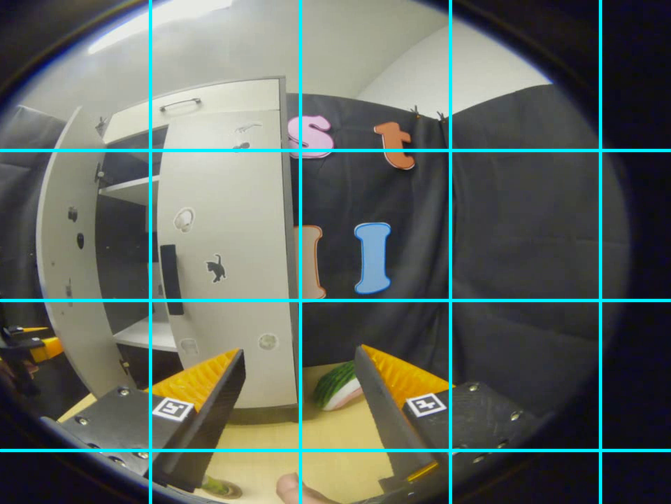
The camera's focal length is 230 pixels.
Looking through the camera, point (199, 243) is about thirty-five centimetres away.
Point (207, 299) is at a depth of thirty-six centimetres.
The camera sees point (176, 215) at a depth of thirty-three centimetres.
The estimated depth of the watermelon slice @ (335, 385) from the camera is fifty-five centimetres.
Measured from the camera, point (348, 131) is eighty-three centimetres away.
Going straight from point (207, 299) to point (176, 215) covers nineteen centimetres.
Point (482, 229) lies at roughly eighty-five centimetres from the camera.
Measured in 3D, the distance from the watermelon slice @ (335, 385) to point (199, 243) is fifty-seven centimetres.
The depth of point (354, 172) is eighty-four centimetres.
